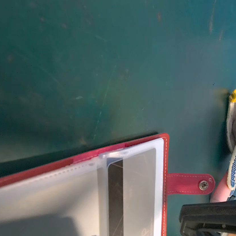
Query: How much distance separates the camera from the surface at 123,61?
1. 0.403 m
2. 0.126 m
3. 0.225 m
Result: 2. 0.126 m
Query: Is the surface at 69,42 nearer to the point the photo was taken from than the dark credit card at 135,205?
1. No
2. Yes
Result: 2. Yes
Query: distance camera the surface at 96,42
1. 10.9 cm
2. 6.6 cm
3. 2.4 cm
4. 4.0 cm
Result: 1. 10.9 cm
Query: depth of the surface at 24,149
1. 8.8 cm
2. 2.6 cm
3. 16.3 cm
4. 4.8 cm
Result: 1. 8.8 cm
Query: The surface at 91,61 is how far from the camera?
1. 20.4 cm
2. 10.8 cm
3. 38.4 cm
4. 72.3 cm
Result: 2. 10.8 cm
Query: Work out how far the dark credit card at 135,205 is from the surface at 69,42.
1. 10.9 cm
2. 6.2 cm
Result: 1. 10.9 cm
